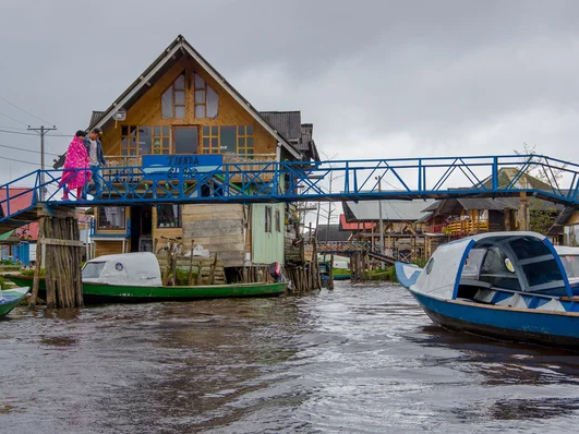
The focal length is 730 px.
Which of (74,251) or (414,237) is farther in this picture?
(414,237)

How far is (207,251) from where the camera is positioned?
30853 millimetres

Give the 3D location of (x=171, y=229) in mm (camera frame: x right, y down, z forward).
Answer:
(-5339, 569, 32848)

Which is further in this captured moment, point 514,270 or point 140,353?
point 514,270

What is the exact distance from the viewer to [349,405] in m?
8.08

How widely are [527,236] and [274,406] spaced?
7.56 m

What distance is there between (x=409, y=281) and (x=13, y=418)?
1265cm

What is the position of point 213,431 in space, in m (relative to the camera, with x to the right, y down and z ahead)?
(-0.73, 2.04, 6.89)

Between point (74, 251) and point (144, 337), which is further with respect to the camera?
point (74, 251)

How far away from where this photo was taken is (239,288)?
1126 inches

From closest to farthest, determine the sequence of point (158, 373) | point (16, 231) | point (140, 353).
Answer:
point (158, 373), point (140, 353), point (16, 231)

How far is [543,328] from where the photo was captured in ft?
39.2

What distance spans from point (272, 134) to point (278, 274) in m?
6.93

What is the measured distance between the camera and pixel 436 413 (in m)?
7.62

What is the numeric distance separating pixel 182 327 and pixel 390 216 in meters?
63.5

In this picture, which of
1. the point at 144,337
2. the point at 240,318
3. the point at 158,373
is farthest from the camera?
the point at 240,318

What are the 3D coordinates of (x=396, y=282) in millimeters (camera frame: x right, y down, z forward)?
(8040, 4965, 54719)

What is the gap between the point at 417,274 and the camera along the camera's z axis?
19.2 metres

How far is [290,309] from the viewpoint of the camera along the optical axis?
77.4 ft

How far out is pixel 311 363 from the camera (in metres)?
11.1

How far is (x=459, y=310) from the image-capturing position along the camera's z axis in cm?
1407

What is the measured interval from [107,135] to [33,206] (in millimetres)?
12121

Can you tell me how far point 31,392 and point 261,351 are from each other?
445 centimetres
